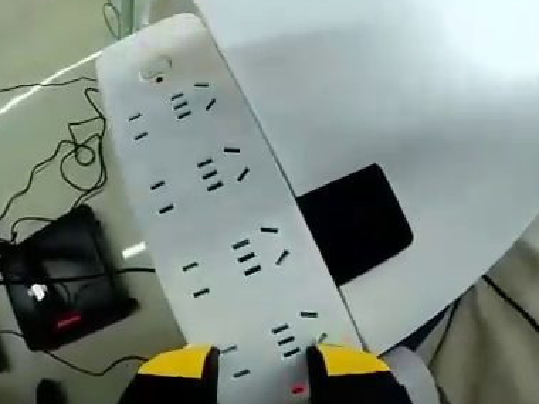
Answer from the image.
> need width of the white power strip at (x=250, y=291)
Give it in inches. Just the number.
2.8
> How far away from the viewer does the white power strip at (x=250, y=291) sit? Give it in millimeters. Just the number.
127
